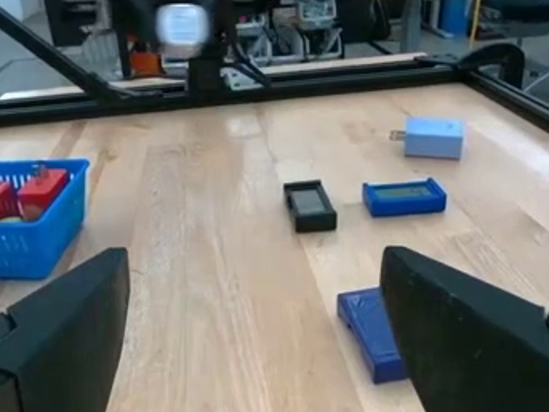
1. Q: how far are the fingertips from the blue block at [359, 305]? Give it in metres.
0.229 meters
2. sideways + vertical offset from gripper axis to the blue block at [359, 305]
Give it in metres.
right: 0.083 meters and down: 0.128 meters
